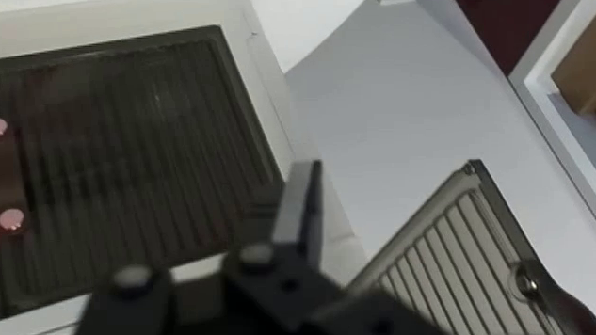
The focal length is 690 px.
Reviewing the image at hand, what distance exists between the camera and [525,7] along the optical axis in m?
0.938

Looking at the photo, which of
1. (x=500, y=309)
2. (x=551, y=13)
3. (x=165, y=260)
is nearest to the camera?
(x=500, y=309)

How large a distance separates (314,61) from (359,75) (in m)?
0.070

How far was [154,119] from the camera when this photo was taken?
1.767ft

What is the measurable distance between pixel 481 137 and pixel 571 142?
13.8 cm

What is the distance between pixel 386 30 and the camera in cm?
108.7

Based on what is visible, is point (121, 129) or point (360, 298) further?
point (121, 129)

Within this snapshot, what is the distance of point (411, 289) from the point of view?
0.400m

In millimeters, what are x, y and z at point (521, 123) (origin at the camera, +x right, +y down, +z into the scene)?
(345, -67, 1037)

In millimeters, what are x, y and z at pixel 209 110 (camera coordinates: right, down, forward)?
(-68, -45, 548)

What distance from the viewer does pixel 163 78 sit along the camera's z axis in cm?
55.8

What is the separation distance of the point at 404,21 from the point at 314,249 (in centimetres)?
101.9

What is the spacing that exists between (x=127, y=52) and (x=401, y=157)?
1.674 feet

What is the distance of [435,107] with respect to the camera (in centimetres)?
102.9

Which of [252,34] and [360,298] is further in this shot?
[252,34]

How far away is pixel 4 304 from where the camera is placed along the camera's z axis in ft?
1.499

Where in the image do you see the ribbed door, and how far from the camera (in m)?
[450,247], 0.368 m

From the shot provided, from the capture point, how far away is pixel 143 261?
48.1 centimetres
